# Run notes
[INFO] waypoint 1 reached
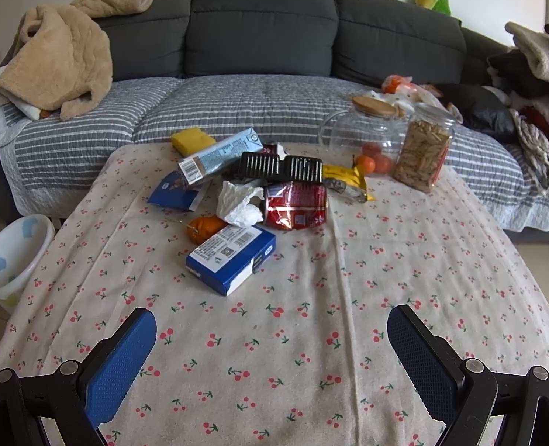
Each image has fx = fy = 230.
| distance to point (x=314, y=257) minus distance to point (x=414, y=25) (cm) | -50 |
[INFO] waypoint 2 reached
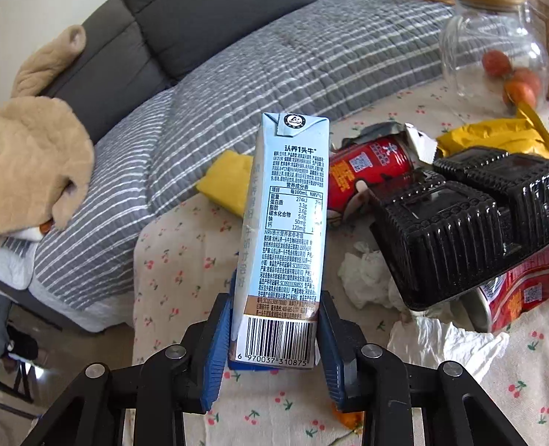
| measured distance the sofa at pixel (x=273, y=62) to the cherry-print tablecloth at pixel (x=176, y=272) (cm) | 32 |
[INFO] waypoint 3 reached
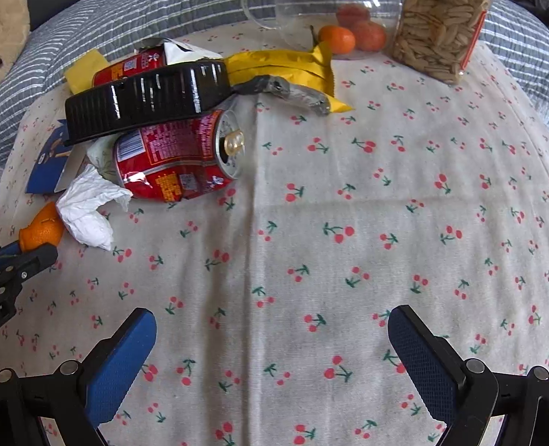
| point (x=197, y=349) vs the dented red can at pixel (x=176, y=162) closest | point (x=197, y=349) |
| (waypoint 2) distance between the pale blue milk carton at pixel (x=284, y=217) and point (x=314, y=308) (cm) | 4 |
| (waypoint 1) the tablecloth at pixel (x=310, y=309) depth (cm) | 26 |
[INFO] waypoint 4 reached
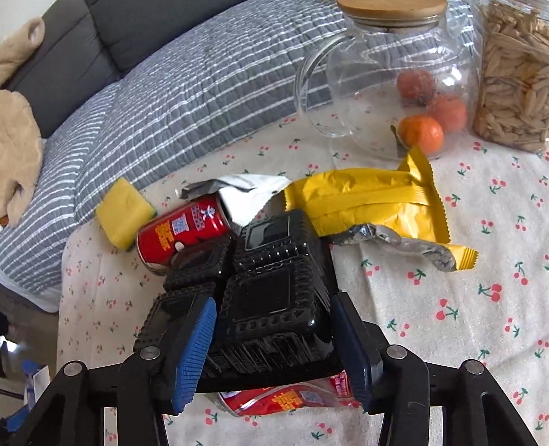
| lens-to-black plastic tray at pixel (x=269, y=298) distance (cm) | 11 |
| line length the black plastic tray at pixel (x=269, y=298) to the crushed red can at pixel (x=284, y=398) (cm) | 7 |
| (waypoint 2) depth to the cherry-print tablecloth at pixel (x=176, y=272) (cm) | 28 |
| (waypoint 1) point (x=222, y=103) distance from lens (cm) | 58 |
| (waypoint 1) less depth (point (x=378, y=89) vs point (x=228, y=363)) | point (x=228, y=363) |
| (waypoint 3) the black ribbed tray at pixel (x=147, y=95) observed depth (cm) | 13 |
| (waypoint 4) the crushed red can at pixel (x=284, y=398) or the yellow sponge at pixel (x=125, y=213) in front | crushed red can |
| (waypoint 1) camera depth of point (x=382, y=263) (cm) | 31 |
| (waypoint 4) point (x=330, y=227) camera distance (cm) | 18 |
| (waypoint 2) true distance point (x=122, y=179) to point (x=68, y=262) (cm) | 23 |
